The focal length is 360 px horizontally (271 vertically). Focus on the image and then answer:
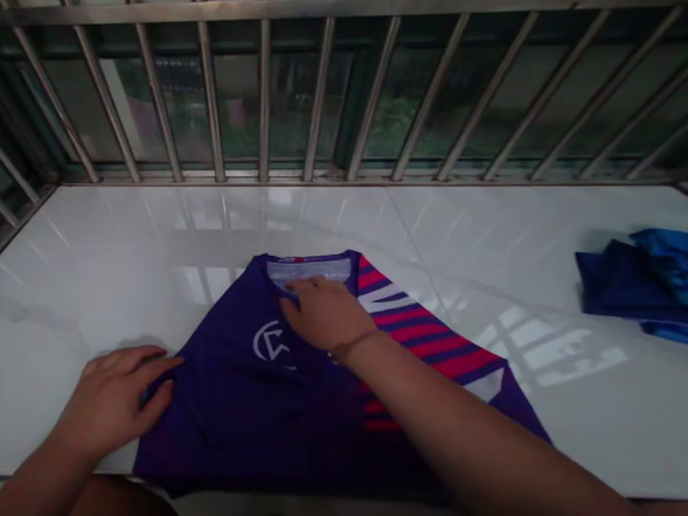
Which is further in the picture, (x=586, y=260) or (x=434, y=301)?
(x=586, y=260)

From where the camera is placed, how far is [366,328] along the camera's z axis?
1.478 ft

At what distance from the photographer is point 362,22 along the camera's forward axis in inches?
23.42

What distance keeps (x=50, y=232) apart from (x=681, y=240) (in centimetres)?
116.4

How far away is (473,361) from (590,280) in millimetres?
286

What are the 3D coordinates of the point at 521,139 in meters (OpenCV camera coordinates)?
(0.354, -0.335, 0.870)

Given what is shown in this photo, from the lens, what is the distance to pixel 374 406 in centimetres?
48.3

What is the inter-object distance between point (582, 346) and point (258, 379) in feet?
4.212

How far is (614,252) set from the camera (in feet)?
2.489

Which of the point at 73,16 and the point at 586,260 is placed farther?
the point at 586,260

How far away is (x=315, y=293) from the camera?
483 millimetres

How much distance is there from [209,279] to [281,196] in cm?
49.3

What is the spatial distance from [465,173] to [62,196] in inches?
37.30

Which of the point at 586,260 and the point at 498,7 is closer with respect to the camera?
the point at 498,7

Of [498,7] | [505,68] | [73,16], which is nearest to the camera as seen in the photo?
[73,16]

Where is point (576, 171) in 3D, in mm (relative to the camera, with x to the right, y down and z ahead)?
(512, -274, 1005)

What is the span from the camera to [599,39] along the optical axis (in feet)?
2.199

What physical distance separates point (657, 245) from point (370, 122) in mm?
512

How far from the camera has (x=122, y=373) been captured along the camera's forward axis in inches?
15.60

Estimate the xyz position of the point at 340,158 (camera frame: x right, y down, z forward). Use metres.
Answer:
(-0.012, -0.314, 0.874)

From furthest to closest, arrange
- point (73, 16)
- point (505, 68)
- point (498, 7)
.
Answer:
point (505, 68)
point (498, 7)
point (73, 16)

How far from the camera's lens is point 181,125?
4.205 meters

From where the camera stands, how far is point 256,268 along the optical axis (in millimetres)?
610
